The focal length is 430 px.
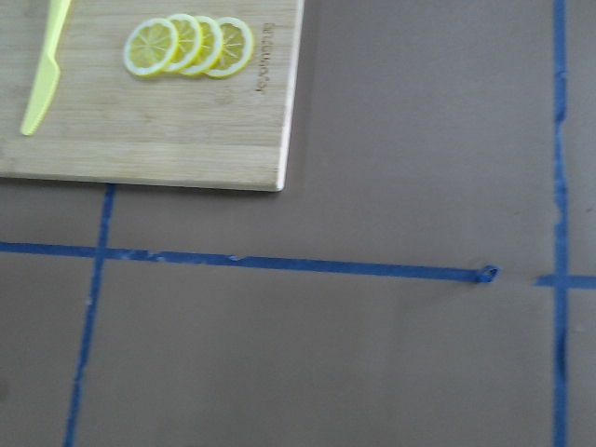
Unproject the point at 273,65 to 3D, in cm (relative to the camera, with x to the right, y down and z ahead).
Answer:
(-2.4, -14.3, 39.4)

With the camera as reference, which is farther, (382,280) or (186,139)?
(186,139)

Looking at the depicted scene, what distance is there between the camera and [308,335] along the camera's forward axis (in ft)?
1.19

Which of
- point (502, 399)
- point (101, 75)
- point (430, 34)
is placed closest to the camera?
point (502, 399)

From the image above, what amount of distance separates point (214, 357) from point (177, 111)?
0.23 m

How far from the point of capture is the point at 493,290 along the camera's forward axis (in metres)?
0.35

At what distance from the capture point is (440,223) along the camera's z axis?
0.36 metres

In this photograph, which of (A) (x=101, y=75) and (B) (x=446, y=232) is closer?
(B) (x=446, y=232)

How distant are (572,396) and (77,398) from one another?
411 mm

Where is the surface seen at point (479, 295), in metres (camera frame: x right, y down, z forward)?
(0.146, 0.060, 0.349)

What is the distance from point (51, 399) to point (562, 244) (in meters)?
0.46

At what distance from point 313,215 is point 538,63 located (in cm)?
23.6

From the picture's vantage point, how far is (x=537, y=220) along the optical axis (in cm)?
35.2

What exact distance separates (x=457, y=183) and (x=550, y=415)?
19.3 cm

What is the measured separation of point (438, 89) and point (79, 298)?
1.241ft

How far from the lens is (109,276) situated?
39.9cm

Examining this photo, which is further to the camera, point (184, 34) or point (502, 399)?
point (184, 34)

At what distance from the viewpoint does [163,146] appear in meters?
0.40

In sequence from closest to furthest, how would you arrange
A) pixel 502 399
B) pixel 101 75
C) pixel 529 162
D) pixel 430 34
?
1. pixel 502 399
2. pixel 529 162
3. pixel 430 34
4. pixel 101 75

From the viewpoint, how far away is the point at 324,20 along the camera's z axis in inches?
16.20

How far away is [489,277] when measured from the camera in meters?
0.35

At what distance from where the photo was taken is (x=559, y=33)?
1.232ft

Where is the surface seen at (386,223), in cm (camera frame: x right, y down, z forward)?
(7.5, 0.2, 37.0)
